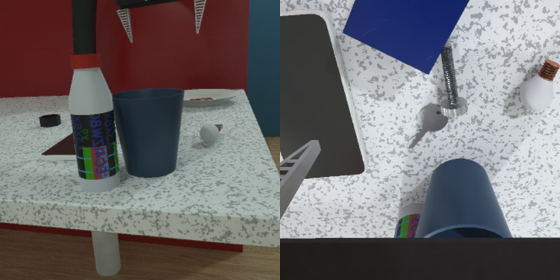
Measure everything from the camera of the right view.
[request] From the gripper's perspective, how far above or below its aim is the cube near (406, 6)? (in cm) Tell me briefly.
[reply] A correction of 2.9 centimetres up.
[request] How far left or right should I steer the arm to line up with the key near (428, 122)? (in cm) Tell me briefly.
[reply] Something like 3.2 centimetres to the left.
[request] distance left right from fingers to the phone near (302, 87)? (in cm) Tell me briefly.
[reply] Looks like 13.5 centimetres to the left.
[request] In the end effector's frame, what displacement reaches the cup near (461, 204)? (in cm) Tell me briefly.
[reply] 0.1 centimetres to the left, 12.2 centimetres down and 8.3 centimetres forward, gripper frame.
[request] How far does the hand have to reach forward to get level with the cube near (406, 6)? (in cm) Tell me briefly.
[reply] Approx. 9.7 centimetres.
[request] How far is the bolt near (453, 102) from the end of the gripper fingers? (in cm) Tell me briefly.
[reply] Distance is 15.1 centimetres.
